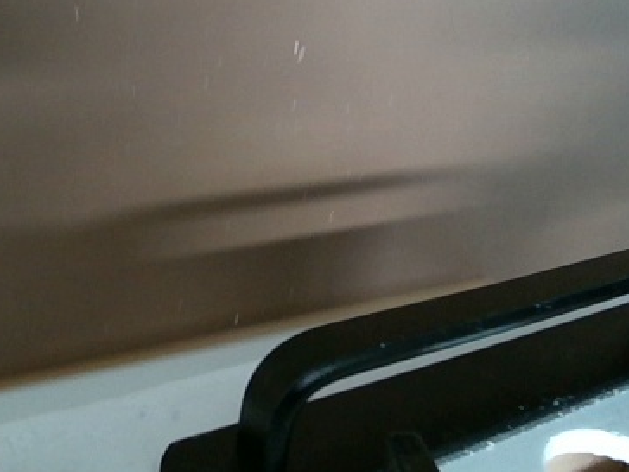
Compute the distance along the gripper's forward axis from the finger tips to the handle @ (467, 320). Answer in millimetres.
In the pointing direction, the distance still to close between the jaws and the handle @ (467, 320) is 25 mm.
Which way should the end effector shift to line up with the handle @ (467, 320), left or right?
In this image, the handle @ (467, 320) sits on the gripper's right.
